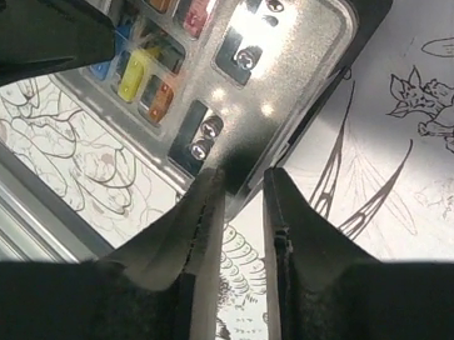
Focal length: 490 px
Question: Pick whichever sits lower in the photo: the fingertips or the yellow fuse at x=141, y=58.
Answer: the fingertips

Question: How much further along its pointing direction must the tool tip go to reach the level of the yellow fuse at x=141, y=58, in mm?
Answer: 29 millimetres

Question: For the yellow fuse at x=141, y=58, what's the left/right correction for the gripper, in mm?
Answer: left: 28 millimetres

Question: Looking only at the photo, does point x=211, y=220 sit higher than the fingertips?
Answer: no

